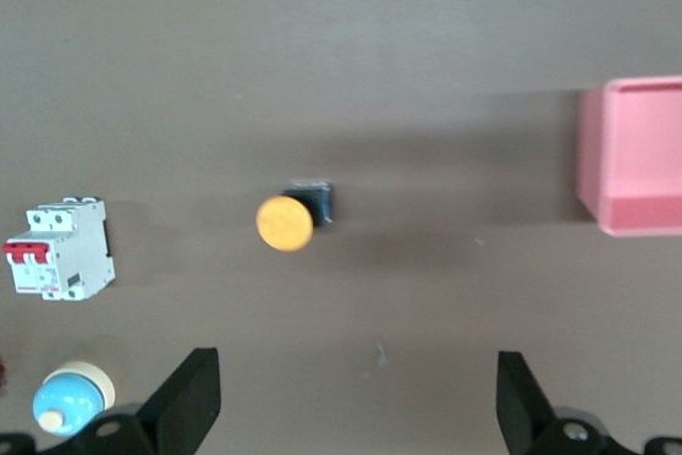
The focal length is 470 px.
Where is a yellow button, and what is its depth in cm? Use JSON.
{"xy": [284, 220], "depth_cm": 32.9}
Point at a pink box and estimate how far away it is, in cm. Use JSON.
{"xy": [680, 153], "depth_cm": 39.0}
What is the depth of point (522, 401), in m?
0.118
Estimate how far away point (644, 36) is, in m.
0.371
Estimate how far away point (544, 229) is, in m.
0.409
